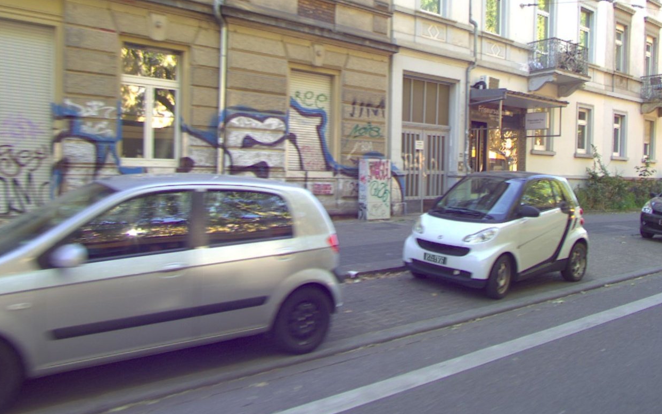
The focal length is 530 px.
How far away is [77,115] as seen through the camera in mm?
9249

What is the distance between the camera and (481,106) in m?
16.0

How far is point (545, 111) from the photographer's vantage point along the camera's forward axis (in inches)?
666

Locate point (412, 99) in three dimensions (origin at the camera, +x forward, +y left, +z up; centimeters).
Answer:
(1447, -226, 285)

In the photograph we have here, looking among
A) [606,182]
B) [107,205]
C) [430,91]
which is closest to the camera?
[107,205]

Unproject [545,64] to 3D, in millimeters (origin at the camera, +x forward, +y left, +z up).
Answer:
(17304, -7117, 4557)

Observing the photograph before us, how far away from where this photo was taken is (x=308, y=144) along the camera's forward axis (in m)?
12.4

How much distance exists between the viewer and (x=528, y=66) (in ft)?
56.9

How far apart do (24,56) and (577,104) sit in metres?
17.8

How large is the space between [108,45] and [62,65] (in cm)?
87

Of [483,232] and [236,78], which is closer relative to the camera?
[483,232]

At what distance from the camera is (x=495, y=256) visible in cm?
652

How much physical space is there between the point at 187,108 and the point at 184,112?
0.09 meters

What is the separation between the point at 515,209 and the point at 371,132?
6.77 metres

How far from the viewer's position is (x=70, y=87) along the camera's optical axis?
29.9ft

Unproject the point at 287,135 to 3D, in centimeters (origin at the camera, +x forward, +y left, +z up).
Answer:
(1177, 96, 156)

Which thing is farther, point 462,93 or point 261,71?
point 462,93

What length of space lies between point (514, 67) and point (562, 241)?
10.7 meters

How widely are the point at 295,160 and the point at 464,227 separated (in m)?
6.09

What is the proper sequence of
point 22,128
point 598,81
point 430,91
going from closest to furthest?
point 22,128 → point 430,91 → point 598,81

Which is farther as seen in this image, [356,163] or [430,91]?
[430,91]

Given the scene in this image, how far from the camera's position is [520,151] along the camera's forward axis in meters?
17.4

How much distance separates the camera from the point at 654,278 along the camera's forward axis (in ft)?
26.6
